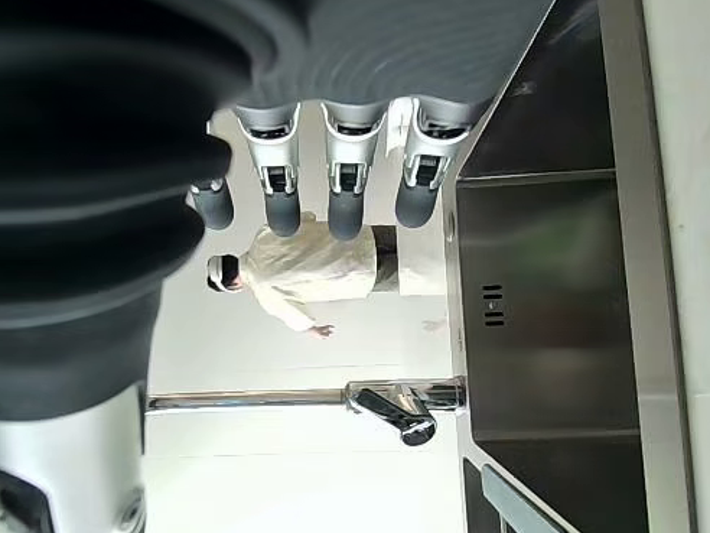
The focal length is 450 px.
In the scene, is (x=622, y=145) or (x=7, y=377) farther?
(x=622, y=145)

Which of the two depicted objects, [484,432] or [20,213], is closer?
[20,213]

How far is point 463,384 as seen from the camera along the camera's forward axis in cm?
47.7

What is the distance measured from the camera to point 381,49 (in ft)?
0.270

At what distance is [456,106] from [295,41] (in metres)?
0.057

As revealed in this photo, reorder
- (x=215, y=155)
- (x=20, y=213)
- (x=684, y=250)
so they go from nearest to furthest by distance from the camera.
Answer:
(x=20, y=213) < (x=215, y=155) < (x=684, y=250)

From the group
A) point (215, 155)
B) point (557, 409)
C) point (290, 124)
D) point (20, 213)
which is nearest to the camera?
point (20, 213)

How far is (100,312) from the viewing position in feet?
0.157

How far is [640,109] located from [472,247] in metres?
0.298

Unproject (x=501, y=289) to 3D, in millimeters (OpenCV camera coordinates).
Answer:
(146, 25, 475)

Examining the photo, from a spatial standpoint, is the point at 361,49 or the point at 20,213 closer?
the point at 20,213

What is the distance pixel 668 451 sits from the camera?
0.569 ft

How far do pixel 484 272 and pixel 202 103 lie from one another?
1.464 feet

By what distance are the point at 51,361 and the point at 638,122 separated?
0.207 metres

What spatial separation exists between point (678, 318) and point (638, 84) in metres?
0.088

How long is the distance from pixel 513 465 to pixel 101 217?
0.408m

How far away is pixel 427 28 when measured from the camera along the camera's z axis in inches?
3.10

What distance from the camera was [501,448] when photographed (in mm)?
431

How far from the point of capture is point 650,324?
18.2 centimetres

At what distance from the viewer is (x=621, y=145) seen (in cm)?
19.4

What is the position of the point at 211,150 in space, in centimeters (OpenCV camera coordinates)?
(-2.0, -1.6, 6.2)

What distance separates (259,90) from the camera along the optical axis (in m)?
0.086

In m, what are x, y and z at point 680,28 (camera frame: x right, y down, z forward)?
(0.109, -0.080, 0.171)
